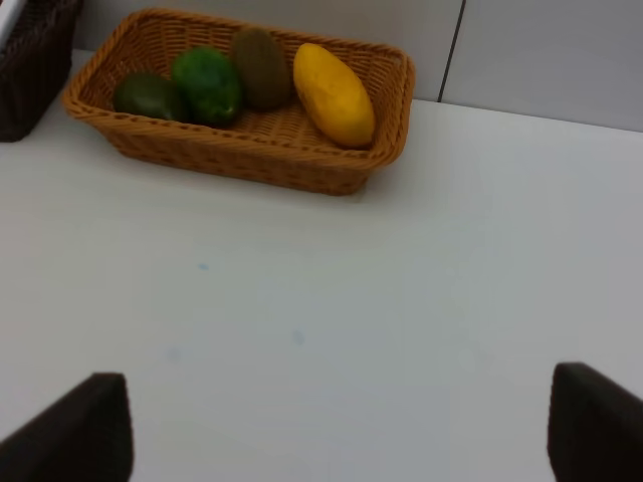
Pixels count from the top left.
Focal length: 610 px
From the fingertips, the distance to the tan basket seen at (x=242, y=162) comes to 43.8cm.
